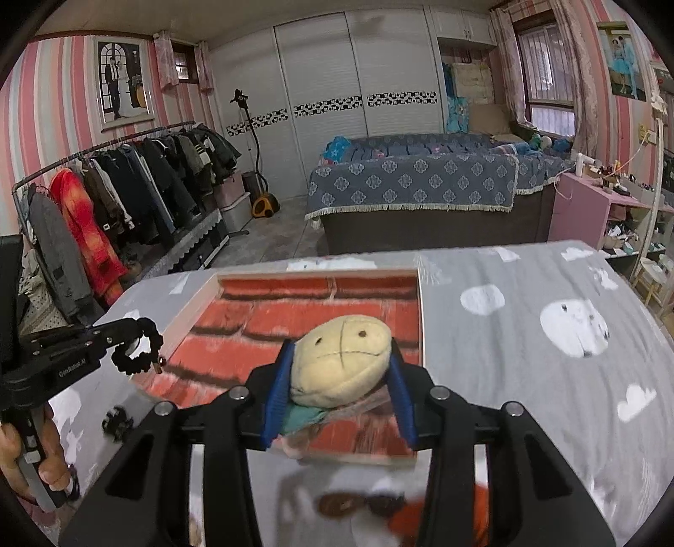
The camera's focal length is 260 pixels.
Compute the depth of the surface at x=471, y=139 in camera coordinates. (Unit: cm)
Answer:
255 centimeters
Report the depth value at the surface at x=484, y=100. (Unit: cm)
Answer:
251 centimeters
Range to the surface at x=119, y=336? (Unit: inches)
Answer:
6 inches
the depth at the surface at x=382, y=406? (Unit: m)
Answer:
0.21 meters
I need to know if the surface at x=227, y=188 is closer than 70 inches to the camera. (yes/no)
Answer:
no
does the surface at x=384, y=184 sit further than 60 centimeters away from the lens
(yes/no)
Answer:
yes
